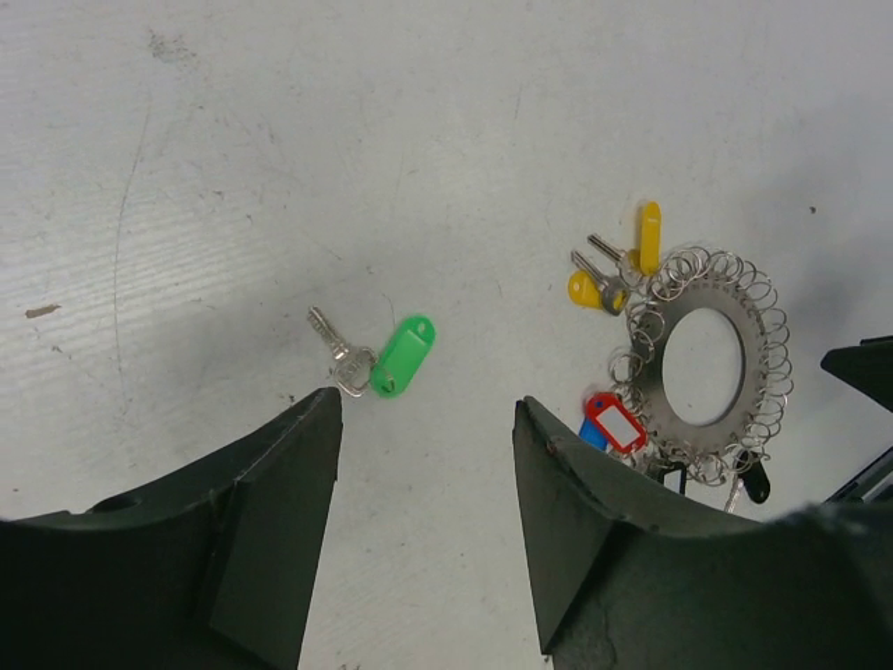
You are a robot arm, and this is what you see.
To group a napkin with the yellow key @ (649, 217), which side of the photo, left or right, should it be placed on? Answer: Right
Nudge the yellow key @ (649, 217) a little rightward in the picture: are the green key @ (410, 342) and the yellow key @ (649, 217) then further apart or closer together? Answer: Further apart
